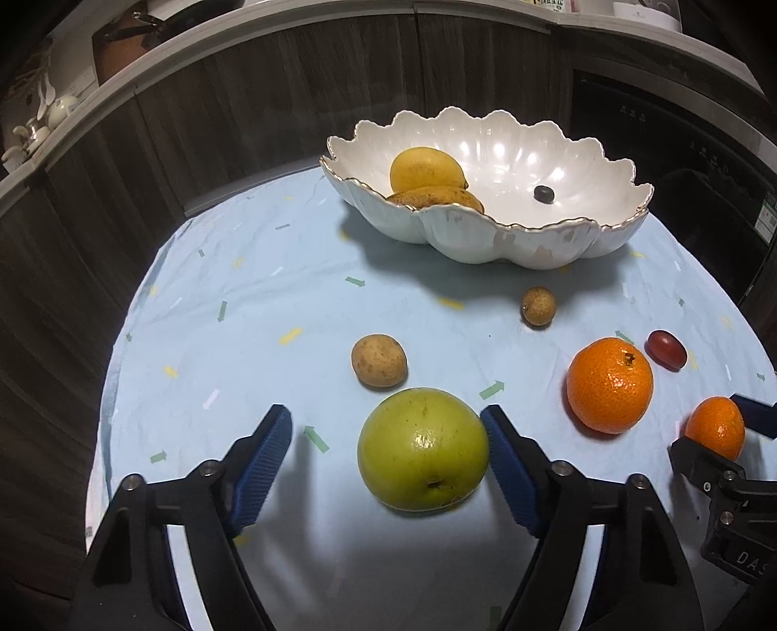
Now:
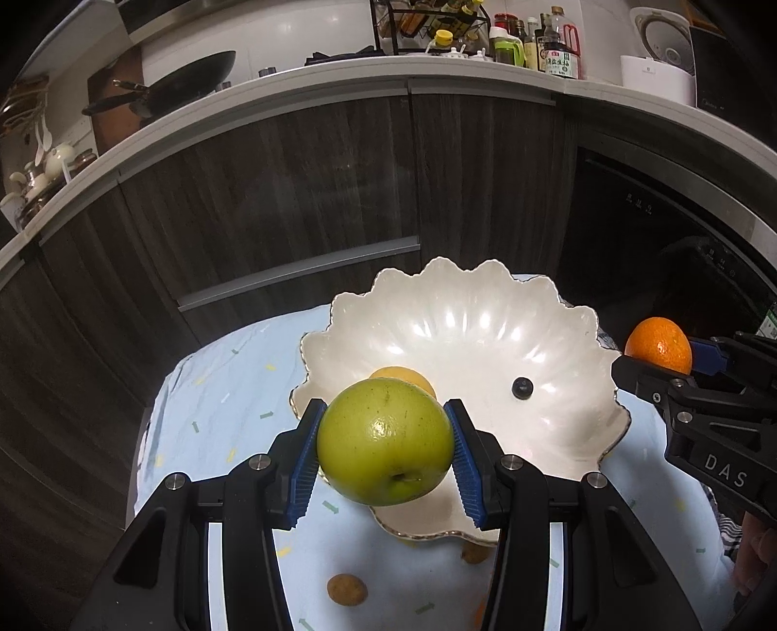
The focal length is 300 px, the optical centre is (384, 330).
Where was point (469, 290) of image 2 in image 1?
[480, 129]
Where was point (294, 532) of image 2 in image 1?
[304, 310]
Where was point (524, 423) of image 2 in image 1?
[553, 217]
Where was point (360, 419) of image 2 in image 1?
moved
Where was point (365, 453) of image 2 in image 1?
moved
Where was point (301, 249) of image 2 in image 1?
[312, 146]
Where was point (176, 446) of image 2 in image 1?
[174, 273]
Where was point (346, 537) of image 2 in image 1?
[373, 305]
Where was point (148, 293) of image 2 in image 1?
[155, 202]
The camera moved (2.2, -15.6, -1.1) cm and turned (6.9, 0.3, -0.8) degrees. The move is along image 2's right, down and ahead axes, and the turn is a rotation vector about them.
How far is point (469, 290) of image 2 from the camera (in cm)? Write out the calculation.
In image 1: (480, 129)
Lens distortion: too large to triangulate
Depth ~ 32.5 cm
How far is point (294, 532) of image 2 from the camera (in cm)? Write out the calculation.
In image 1: (304, 310)
Lens distortion: too large to triangulate
Depth ~ 19.5 cm
